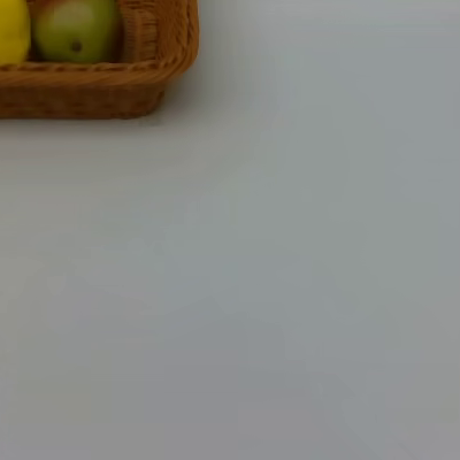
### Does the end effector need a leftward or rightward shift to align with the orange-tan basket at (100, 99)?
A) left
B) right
A) left

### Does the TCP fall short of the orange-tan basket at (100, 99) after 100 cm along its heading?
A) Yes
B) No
B) No

